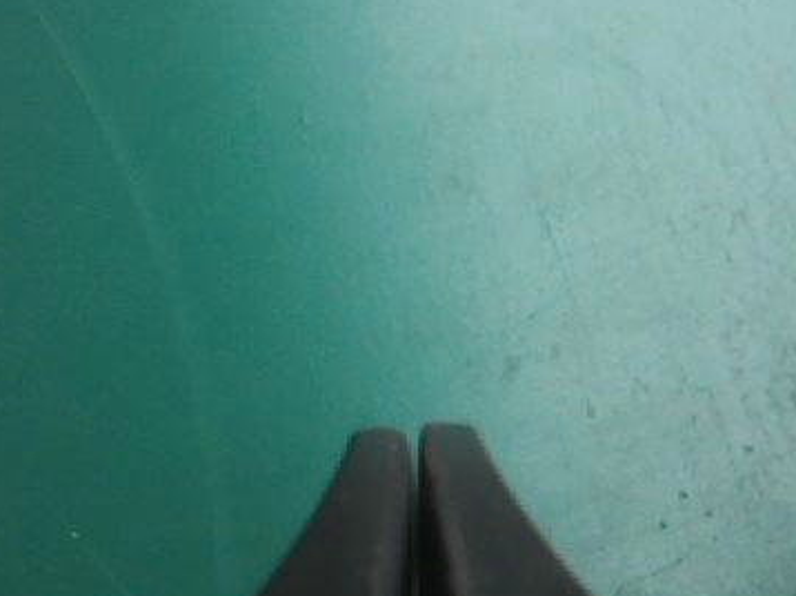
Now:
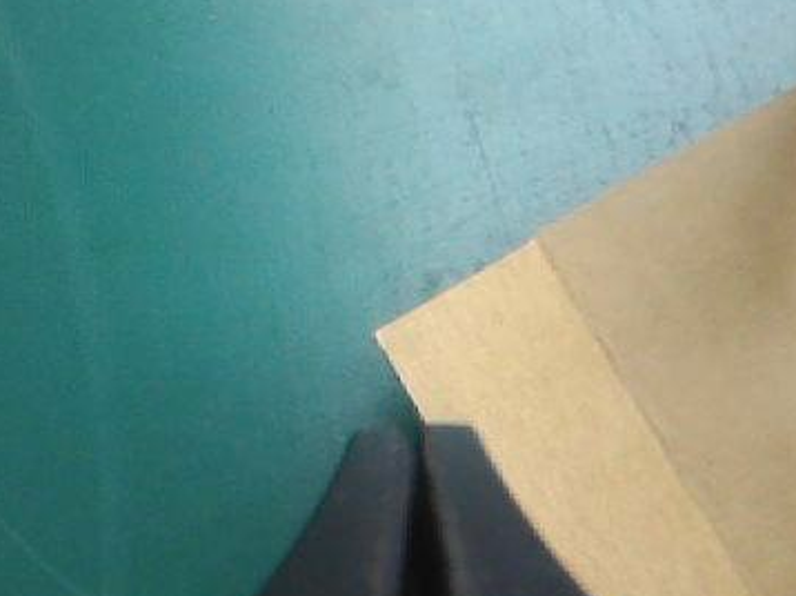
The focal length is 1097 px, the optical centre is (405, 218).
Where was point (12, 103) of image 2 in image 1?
[132, 215]
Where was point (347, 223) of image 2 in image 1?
[431, 314]
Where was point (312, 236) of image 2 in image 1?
[399, 327]
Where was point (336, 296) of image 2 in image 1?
[423, 382]
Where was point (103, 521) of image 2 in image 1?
[214, 594]
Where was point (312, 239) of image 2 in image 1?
[399, 329]
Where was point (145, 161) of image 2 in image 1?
[248, 263]
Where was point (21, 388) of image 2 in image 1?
[140, 471]
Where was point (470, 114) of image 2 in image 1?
[541, 211]
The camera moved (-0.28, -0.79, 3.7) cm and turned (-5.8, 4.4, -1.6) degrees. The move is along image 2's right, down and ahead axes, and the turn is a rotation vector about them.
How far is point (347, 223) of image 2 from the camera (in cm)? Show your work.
In image 1: (431, 314)
Lens distortion: small
Corrected for the turn = (431, 314) rotated by (5.8, -4.4, 1.6) degrees = (346, 202)
Disparity in y = 202 - 223 = -21 px
Pixels from centre = 202 - 218 = -16 px
Depth = (focal length * move down - pixels from centre * move ahead) / disparity = (1097 * (-0.79) - (-16) * 3.7) / (-21) = (-866.63 - (-59.2)) / (-21) = -807.43 / (-21) = 38.4 cm
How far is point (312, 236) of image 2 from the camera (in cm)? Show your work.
In image 1: (399, 327)
Lens distortion: small
Corrected for the turn = (399, 327) rotated by (5.8, -4.4, 1.6) degrees = (313, 214)
Disparity in y = 214 - 236 = -22 px
Pixels from centre = 214 - 218 = -4 px
Depth = (focal length * move down - pixels from centre * move ahead) / disparity = (1097 * (-0.79) - (-4) * 3.7) / (-22) = (-866.63 - (-14.8)) / (-22) = -851.83 / (-22) = 38.7 cm
